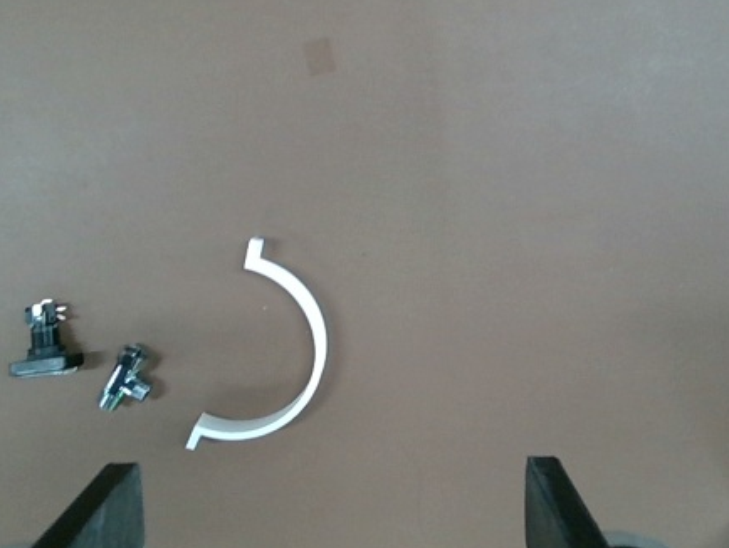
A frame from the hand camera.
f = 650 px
Prompt: Find the distance between the point at (195, 194) and the camera. Measure in centimetres. Round it.
Response: 57 centimeters

Prompt: How far are the point at (289, 384) and the point at (116, 56) from each other? Measure in centimetres. Round it.
Response: 32 centimeters

Prompt: Please tell me the depth of the point at (116, 56) as seen from the camera. Measure in centimetres. Round it.
Response: 55 centimeters

Prompt: Distance of the point at (666, 266) relative to the point at (195, 194)? Measure in centimetres. Round it.
Response: 41 centimeters

Prompt: What distance separates the point at (165, 298) from the camera? Measure in centimetres. Round it.
Response: 58 centimeters

Prompt: What is the distance between the camera and the point at (447, 342)? Measure in centimetres. Round it.
Response: 58 centimeters

Prompt: Where along the depth axis is the point at (666, 266), counting from the camera? Measure in centimetres. Round it.
Response: 56 centimeters

